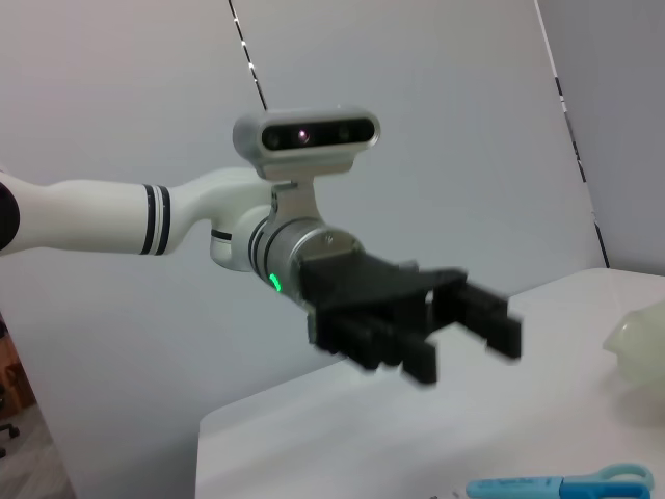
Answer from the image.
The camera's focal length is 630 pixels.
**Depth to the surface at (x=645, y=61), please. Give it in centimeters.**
Somewhere near 71.2 cm.

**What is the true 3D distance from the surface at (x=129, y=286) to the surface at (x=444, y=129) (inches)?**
Just about 18.6 in.

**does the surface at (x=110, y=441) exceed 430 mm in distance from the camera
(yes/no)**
yes

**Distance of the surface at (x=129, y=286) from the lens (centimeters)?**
The camera is 81.9 cm from the surface at (x=129, y=286).

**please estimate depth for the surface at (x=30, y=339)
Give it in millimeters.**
805 mm, roughly.

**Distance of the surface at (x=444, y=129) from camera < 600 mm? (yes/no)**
no

